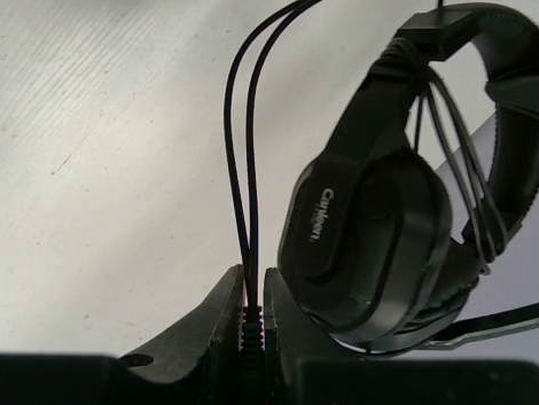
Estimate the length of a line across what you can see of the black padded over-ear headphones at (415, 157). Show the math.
Actual size ≈ 16.5 cm
Opposite edges: (400, 28), (437, 346)
Apparent size = √((437 − 400)² + (346 − 28)²) = 320 px
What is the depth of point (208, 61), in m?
0.356
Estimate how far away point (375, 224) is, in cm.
18.3
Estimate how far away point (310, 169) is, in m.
0.202
